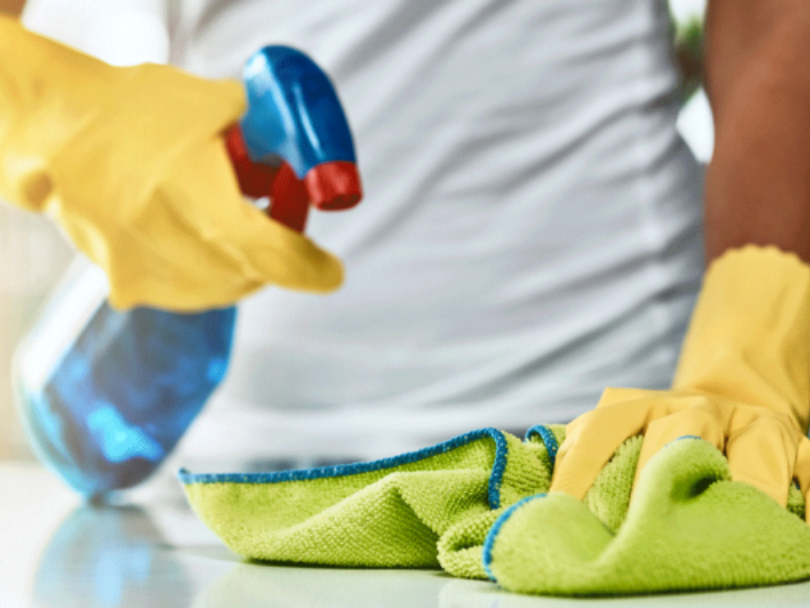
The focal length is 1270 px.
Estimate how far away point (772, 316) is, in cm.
69.9
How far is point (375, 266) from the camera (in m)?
0.869
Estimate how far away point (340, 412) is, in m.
0.825
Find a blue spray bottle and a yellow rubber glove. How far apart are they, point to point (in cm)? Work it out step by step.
Blue spray bottle: pixel (165, 354), depth ~ 74.3 cm
Yellow rubber glove: pixel (120, 167), depth ~ 70.2 cm
Difference in the image plane ~ 10.6 cm
Depth difference = 74.3 - 70.2 = 4.1 cm
Straight-line distance = sqrt(difference in the image plane**2 + depth difference**2) = sqrt(10.6**2 + 4.1**2) = 11.4 cm
